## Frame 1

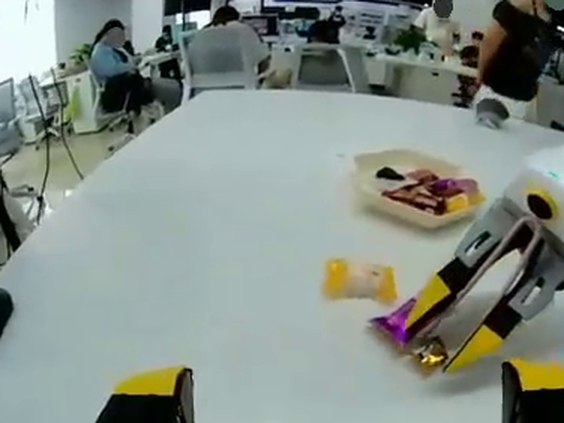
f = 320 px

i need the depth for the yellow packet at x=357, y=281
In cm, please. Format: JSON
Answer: {"estimate_cm": 29.4}
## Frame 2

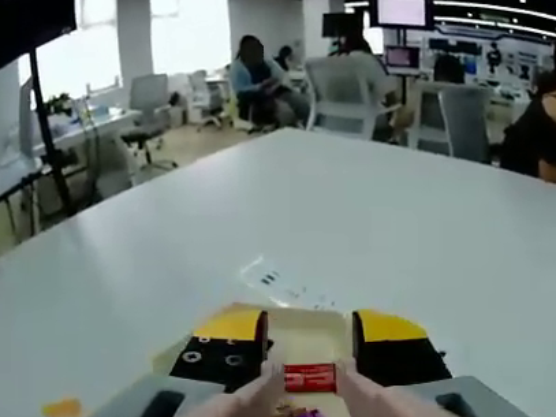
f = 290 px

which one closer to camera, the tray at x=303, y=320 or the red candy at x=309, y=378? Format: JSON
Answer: {"estimate": "red candy"}
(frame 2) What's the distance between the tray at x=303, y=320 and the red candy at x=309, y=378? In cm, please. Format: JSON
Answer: {"estimate_cm": 6.5}
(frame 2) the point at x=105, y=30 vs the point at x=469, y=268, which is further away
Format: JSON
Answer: {"estimate": "point at x=105, y=30"}
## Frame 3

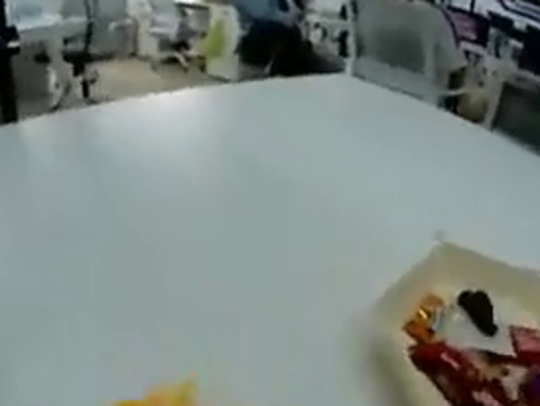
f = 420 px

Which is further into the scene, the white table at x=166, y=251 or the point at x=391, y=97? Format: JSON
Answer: {"estimate": "point at x=391, y=97"}
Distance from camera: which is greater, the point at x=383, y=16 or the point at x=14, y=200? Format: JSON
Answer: {"estimate": "point at x=383, y=16"}
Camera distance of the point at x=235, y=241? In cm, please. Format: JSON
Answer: {"estimate_cm": 33.0}
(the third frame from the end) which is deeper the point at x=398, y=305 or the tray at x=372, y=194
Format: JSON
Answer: {"estimate": "tray at x=372, y=194"}
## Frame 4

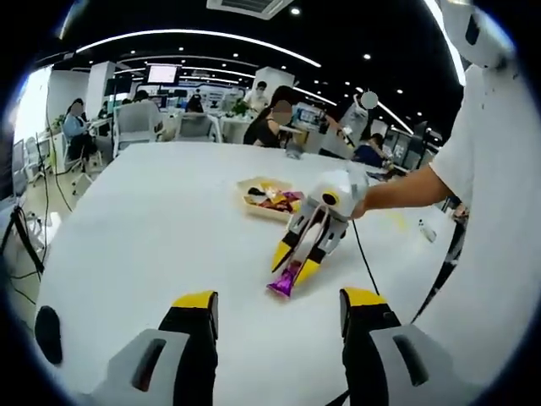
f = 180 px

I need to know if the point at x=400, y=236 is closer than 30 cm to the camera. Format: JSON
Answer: {"estimate": false}
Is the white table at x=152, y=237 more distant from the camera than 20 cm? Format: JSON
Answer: {"estimate": true}
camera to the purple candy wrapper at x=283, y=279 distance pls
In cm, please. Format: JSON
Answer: {"estimate_cm": 27.6}
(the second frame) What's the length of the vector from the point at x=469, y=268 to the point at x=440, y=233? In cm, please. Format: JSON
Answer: {"estimate_cm": 9.1}
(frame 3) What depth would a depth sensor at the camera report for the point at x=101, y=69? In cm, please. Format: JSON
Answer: {"estimate_cm": 381.4}
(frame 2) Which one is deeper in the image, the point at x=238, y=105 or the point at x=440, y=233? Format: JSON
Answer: {"estimate": "point at x=238, y=105"}
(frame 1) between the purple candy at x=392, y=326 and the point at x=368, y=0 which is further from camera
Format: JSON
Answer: {"estimate": "point at x=368, y=0"}
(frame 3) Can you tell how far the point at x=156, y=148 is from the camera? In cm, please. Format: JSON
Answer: {"estimate_cm": 46.7}
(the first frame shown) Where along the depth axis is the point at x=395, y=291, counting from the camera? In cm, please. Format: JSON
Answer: {"estimate_cm": 29.0}
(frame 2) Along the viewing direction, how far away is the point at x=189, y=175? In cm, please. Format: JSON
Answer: {"estimate_cm": 71.2}
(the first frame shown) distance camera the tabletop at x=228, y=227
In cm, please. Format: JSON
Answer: {"estimate_cm": 40.0}
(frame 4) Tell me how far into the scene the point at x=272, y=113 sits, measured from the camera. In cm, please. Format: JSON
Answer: {"estimate_cm": 109.0}
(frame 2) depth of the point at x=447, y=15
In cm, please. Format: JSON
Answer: {"estimate_cm": 423.1}
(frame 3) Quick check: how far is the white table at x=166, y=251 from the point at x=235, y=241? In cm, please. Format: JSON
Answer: {"estimate_cm": 5.7}
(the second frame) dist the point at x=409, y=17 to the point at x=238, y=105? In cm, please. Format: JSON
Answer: {"estimate_cm": 175.4}
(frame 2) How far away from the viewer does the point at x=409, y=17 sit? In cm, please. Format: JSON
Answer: {"estimate_cm": 191.6}
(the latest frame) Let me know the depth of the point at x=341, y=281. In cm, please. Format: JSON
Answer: {"estimate_cm": 31.1}
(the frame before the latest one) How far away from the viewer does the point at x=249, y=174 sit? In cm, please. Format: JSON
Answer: {"estimate_cm": 43.9}
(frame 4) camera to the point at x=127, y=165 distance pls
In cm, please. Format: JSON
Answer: {"estimate_cm": 51.7}
